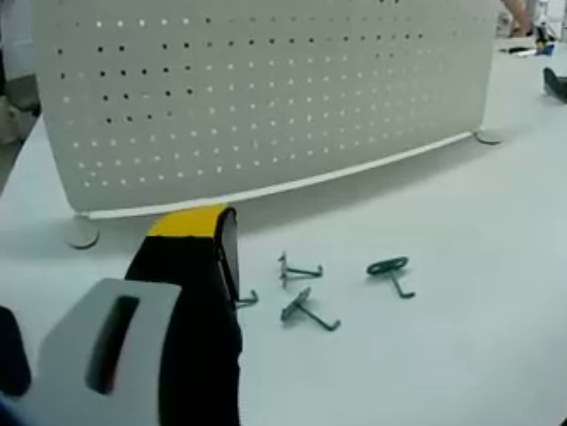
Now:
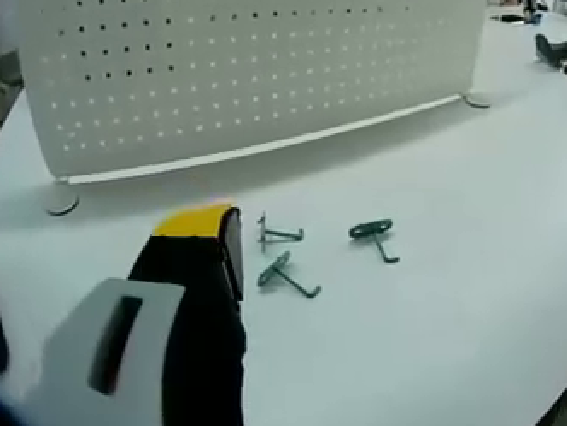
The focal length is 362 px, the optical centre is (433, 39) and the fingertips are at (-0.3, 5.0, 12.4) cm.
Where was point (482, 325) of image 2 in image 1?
[493, 354]
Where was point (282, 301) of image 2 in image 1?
[303, 335]
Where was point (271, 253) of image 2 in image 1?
[293, 290]
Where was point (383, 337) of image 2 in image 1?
[400, 367]
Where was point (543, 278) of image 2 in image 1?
[552, 308]
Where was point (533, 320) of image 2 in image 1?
[542, 348]
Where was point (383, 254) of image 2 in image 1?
[399, 289]
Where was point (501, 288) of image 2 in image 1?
[511, 319]
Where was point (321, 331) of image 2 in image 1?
[340, 362]
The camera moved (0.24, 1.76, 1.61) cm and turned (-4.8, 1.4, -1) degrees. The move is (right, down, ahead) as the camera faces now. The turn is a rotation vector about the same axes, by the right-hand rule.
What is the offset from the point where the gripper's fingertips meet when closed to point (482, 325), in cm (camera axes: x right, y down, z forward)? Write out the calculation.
In image 1: (493, 354)
Lens distortion: too large to triangulate
Estimated depth ≈ 22.0 cm
Right of the camera ≈ 3.9 cm
Down from the camera ≈ 22.9 cm
Offset = (right, down, depth) - fingertips = (3.9, 22.9, 22.0) - (-0.3, 5.0, 12.4) = (4.2, 17.9, 9.6) cm
Between the fingers? no
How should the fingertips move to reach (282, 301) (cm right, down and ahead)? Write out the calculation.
In image 1: (303, 335)
Lens distortion: too large to triangulate
Estimated depth ≈ 21.4 cm
Right of the camera ≈ -12.1 cm
Down from the camera ≈ 21.0 cm
Offset = (right, down, depth) - fingertips = (-12.1, 21.0, 21.4) - (-0.3, 5.0, 12.4) = (-11.8, 16.0, 9.0) cm
Between the fingers? no
